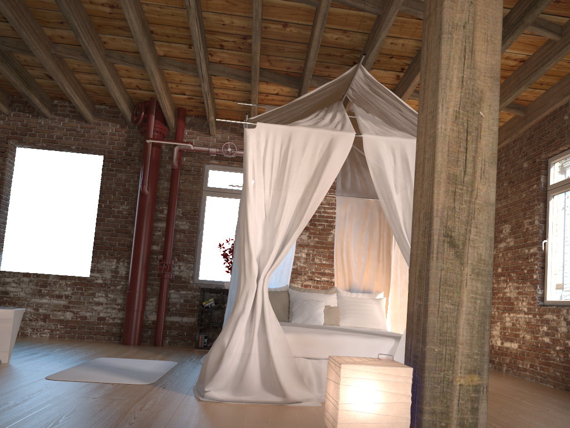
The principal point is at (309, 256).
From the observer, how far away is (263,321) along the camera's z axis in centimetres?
377

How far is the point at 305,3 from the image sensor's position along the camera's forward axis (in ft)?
14.5

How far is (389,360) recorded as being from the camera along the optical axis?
230 centimetres

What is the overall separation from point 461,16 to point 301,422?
7.80ft

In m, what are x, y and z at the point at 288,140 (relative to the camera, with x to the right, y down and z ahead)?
(-0.17, -0.90, 3.81)

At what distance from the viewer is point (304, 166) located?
3.83 meters

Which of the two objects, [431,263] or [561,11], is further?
[561,11]

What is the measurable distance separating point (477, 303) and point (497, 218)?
17.3 feet

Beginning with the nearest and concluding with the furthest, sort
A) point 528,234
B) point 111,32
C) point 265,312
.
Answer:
point 265,312 < point 111,32 < point 528,234

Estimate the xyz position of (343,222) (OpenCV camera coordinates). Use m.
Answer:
(0.42, -0.42, 6.11)

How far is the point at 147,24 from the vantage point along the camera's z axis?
506 cm

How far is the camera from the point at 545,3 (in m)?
4.01

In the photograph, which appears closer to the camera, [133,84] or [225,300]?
[133,84]

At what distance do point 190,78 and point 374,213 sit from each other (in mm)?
2872

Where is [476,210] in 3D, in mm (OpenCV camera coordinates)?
(731, -200, 2154)

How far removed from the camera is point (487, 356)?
2104mm

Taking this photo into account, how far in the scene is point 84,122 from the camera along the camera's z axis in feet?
23.3

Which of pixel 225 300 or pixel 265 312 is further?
pixel 225 300

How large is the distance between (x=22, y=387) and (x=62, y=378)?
40 cm

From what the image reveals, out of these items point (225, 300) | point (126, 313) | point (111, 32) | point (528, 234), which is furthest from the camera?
point (225, 300)

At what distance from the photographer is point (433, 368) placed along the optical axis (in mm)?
2072

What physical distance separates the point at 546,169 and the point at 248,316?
436 cm

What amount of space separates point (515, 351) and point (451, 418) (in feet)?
15.2
